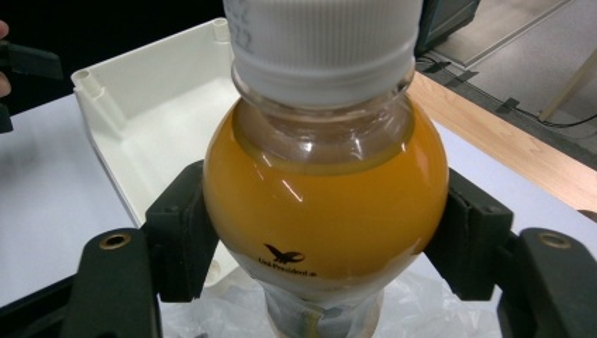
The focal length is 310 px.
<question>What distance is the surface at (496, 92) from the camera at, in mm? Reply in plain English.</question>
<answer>The surface at (496, 92) appears at a camera distance of 1477 millimeters.</answer>
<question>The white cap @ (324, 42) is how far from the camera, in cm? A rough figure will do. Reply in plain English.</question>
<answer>Measured from the camera, the white cap @ (324, 42) is 5 centimeters away.</answer>
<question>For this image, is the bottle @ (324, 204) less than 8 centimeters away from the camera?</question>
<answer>yes</answer>
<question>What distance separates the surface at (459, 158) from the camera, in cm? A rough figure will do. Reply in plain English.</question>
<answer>The surface at (459, 158) sits 35 centimeters from the camera.</answer>
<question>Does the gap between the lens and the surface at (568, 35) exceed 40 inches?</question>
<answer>yes</answer>
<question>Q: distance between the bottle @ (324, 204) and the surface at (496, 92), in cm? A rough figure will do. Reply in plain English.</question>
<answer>A string stretched from the bottle @ (324, 204) to the surface at (496, 92) would measure 175 centimeters.</answer>
